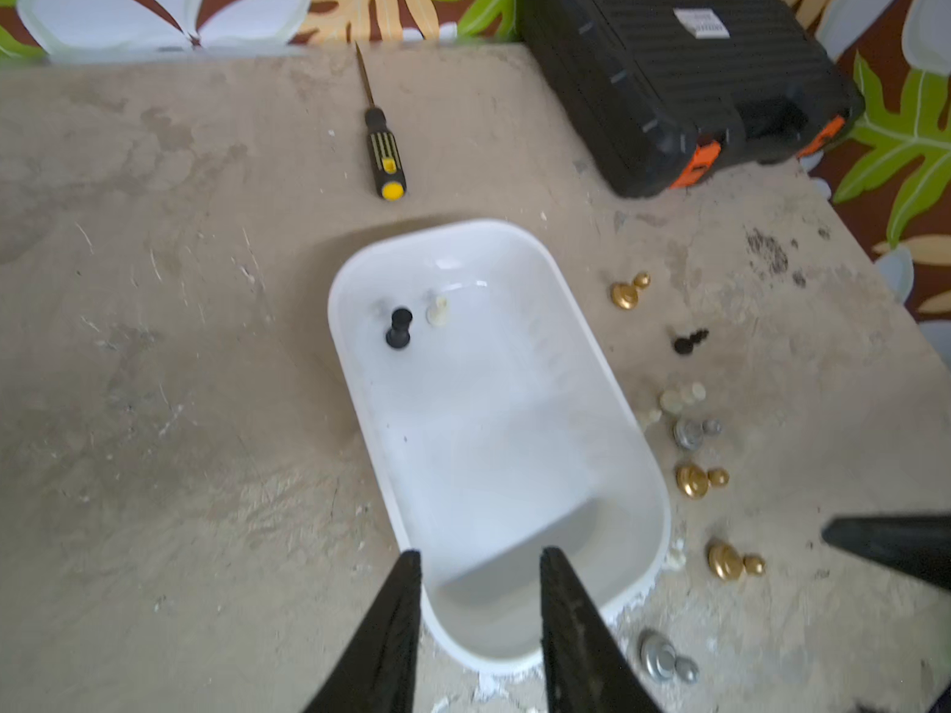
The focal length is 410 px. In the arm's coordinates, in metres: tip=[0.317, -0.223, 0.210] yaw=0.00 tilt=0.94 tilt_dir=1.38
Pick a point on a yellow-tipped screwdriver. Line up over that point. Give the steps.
Yellow-tipped screwdriver: pixel (382, 142)
Going straight down, the gripper lands at: (410, 557)
Error right in the picture ≈ -0.050 m
Error up in the picture ≈ 0.303 m
Picture right, in the arm's axes = (cos(yaw), sin(yaw)) = (cos(0.00), sin(0.00)) = (1.000, 0.000)
Picture up, in the arm's axes = (-sin(yaw), cos(yaw)) = (0.000, 1.000)
Move = error right · picture right + error up · picture up = -0.050 · (1.000, 0.000) + 0.303 · (0.000, 1.000) = (-0.050, 0.303) m
Target = tip + move = (0.317, -0.223) + (-0.050, 0.303) = (0.267, 0.080) m
Distance to move = √((-0.050)² + 0.303²) = 0.307 m
Lined up already (within 0.02 m)? 0.307 ≥ 0.02, so no
